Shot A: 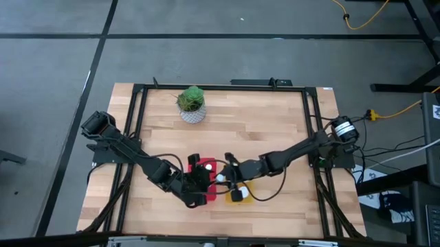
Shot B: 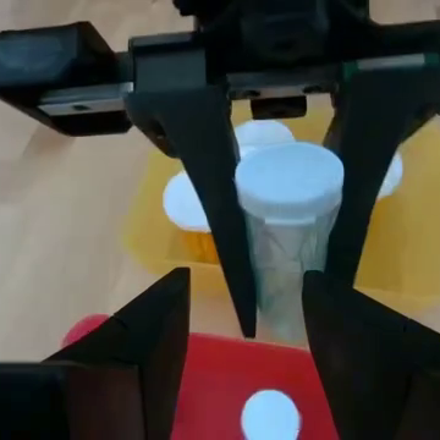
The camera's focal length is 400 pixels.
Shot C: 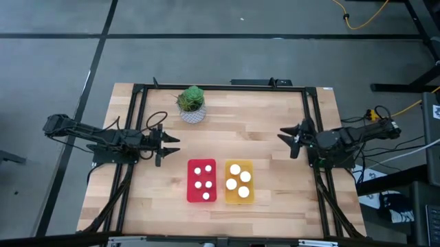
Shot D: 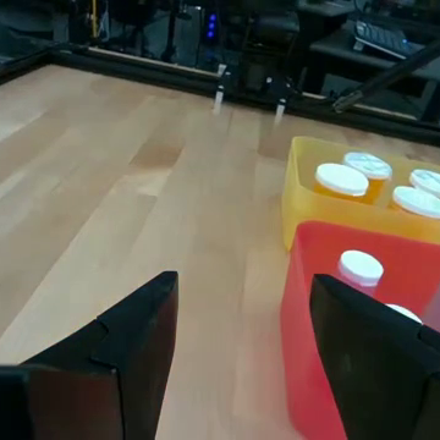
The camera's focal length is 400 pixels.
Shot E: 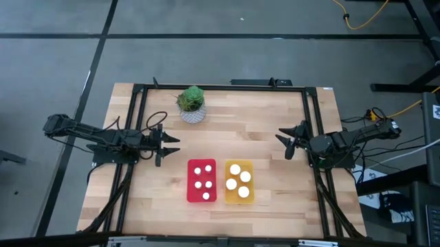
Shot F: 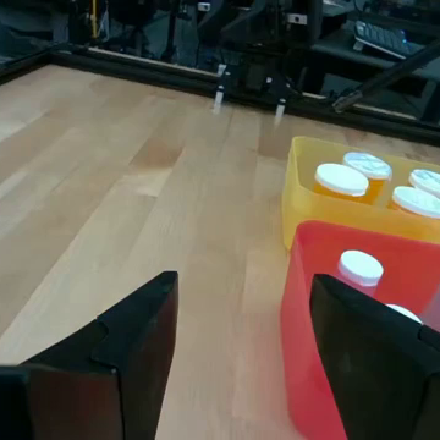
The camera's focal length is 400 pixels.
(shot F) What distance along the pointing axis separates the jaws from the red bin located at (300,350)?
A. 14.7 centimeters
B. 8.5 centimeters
B
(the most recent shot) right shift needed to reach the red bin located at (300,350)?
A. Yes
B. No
A
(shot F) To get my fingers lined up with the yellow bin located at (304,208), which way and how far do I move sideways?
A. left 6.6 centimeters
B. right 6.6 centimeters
B
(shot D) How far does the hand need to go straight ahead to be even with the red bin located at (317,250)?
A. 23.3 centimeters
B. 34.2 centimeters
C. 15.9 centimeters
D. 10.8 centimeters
C
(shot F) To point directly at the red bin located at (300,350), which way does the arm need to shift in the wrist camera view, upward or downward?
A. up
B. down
B
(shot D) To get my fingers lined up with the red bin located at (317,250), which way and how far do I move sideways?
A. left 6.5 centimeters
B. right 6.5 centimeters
B
